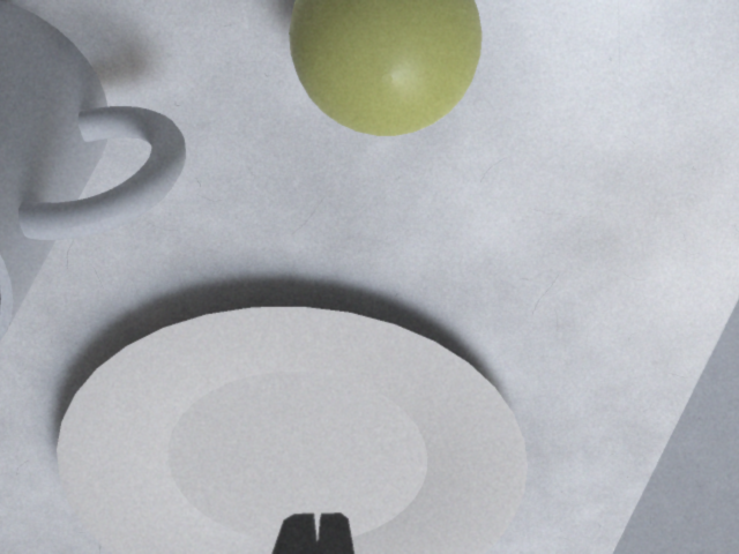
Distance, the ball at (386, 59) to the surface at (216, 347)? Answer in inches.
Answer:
6.4
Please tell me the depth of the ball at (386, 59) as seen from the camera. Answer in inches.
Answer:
8.7
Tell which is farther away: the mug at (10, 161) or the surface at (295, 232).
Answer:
surface at (295, 232)
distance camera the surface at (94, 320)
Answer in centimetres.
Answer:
34.9
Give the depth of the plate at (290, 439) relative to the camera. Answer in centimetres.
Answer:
38.7
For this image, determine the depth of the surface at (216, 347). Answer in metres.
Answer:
0.342
